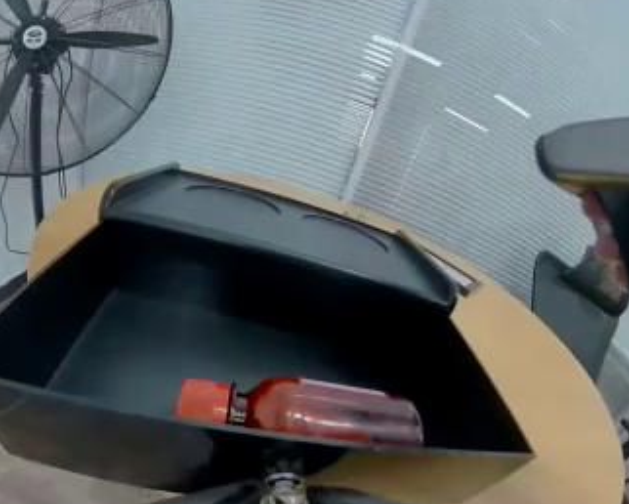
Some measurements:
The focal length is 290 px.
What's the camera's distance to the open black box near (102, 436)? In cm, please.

7.3 cm

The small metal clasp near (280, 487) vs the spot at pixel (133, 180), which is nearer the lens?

the small metal clasp near (280, 487)

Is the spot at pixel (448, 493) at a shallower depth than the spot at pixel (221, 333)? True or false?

true

